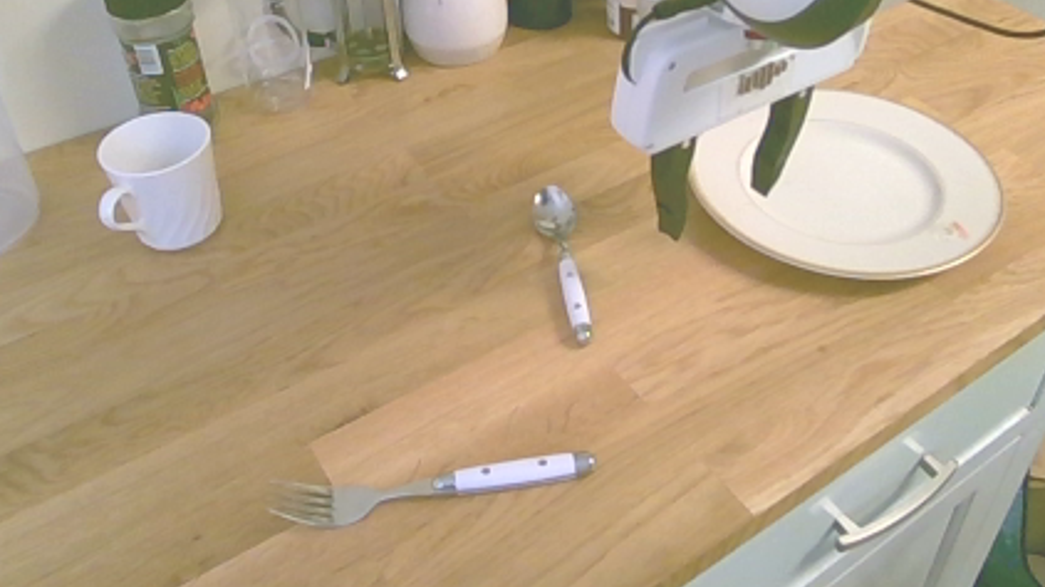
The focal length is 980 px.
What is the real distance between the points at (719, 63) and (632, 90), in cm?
6.0
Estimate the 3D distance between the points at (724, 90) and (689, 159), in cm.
5.6
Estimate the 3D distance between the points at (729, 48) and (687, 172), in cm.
9.6
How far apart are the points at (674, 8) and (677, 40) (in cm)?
1.9
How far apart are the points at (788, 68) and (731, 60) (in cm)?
5.5
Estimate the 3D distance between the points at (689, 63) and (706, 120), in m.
0.05
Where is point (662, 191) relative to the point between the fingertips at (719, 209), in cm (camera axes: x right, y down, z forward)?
-4.7, -1.4, -4.2
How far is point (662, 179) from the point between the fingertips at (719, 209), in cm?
7.4
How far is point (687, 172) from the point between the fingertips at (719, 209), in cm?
7.9
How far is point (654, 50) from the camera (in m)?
0.57
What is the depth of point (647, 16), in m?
0.56
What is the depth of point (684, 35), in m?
0.57
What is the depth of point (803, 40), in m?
0.45
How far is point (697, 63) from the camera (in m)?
0.58
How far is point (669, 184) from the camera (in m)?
0.66
